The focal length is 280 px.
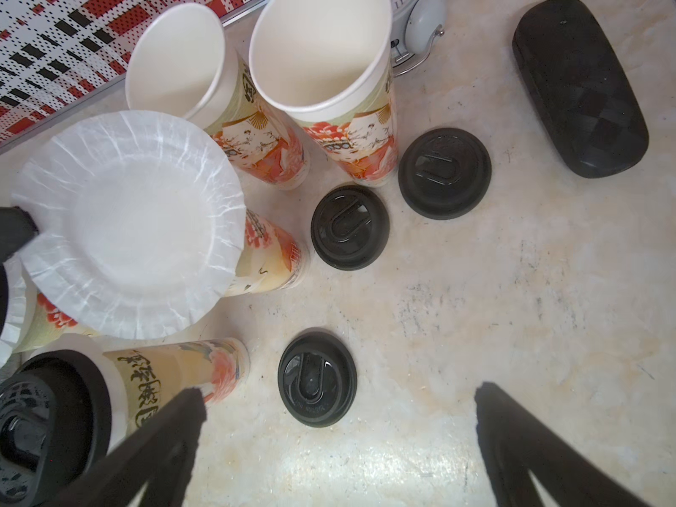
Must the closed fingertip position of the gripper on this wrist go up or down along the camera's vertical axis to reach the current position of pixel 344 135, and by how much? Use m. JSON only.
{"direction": "up", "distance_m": 0.125}

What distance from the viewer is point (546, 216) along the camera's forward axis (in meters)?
0.267

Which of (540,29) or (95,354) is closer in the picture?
(95,354)

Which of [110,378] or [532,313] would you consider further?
[532,313]

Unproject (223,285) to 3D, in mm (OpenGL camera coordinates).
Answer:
(-65, -17, -161)

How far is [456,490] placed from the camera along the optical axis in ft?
0.863

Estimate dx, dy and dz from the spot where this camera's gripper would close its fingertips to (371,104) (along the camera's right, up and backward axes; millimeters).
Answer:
(21, 135, -80)

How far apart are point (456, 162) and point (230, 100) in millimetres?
209

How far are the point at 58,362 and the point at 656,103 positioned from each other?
50.7 cm

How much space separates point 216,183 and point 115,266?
0.073 m

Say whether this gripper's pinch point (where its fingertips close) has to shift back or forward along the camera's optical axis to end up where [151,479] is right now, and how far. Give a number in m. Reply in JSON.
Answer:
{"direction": "back", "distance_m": 0.018}

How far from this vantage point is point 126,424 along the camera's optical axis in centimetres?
18.9

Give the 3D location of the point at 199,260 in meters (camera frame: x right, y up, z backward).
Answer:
(-0.081, -0.004, -0.166)

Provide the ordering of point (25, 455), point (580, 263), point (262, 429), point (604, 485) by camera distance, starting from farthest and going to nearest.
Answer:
point (262, 429) → point (580, 263) → point (25, 455) → point (604, 485)

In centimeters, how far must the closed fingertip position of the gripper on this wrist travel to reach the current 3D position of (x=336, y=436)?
24.2

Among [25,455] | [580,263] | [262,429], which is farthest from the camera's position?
[262,429]

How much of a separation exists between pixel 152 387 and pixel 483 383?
0.923ft

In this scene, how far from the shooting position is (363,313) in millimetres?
307

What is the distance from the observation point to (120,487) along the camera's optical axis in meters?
0.061

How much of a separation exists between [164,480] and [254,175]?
0.257 metres

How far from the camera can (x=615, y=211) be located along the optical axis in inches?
9.90

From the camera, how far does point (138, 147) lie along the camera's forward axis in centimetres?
16.1

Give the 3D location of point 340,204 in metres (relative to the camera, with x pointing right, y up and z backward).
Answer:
(0.002, 0.051, -0.312)

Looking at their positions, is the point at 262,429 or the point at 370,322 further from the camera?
the point at 262,429

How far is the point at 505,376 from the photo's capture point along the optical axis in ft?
0.858

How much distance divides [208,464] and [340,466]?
0.550 feet

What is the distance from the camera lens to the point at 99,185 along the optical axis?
0.523 ft
